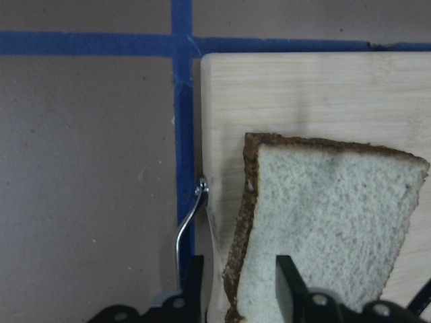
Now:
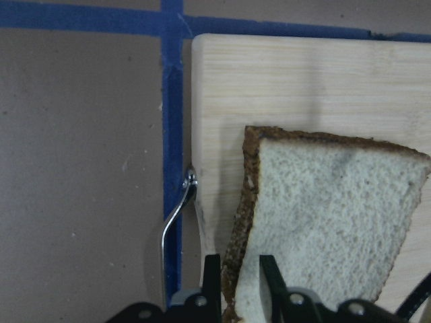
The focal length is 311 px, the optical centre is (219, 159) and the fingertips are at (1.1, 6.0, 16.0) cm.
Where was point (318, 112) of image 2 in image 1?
[320, 121]
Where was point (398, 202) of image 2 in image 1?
[396, 205]
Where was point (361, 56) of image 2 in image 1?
[361, 67]
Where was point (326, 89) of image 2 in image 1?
[328, 99]
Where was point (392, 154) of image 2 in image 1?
[388, 158]
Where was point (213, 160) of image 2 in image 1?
[223, 168]
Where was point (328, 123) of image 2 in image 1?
[331, 130]
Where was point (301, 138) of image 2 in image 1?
[298, 143]
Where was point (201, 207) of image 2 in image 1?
[212, 213]
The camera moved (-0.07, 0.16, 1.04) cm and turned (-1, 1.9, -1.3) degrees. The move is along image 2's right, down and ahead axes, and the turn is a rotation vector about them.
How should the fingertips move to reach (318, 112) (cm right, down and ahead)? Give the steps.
Same point in image 1: (320, 121)
Lens distortion: small
Without the rotation = (320, 121) rotated by (1, -1.9, 1.3) degrees = (310, 118)
Parallax in x = 310 - 318 = -8 px, too small to triangulate
Depth by eye ≈ 15.4 cm
Right of the camera = (x - centre x) · depth / focal length = (318 - 219) · 15.4 / 311 = 4.9 cm
Down from the camera = (y - centre y) · depth / focal length = (112 - 159) · 15.4 / 311 = -2.3 cm
Offset = (right, down, depth) - fingertips = (4.9, -2.3, 15.4) - (1.1, 6.0, 16.0) = (3.8, -8.3, -0.6) cm
Would closing now pinch that exact spot? no
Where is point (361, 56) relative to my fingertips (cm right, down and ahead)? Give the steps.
Same point in image 1: (361, 67)
Lens distortion: small
Without the rotation = (361, 67) rotated by (1, -1.9, 1.3) degrees = (351, 66)
Parallax in x = 351 - 361 = -10 px
Pixels from centre = 351 - 219 = 132 px
Depth = (focal length · move right - pixels from centre · move ahead) / parallax = (311 · (-0.07) - 132 · 1.04) / (-10) = (-21.77 - 137.28) / (-10) = -159.05 / (-10) = 15.9 cm
Right of the camera = (x - centre x) · depth / focal length = (361 - 219) · 15.9 / 311 = 7.3 cm
Down from the camera = (y - centre y) · depth / focal length = (56 - 159) · 15.9 / 311 = -5.3 cm
Offset = (right, down, depth) - fingertips = (7.3, -5.3, 15.9) - (1.1, 6.0, 16.0) = (6.2, -11.3, -0.1) cm
Would closing now pinch that exact spot? no
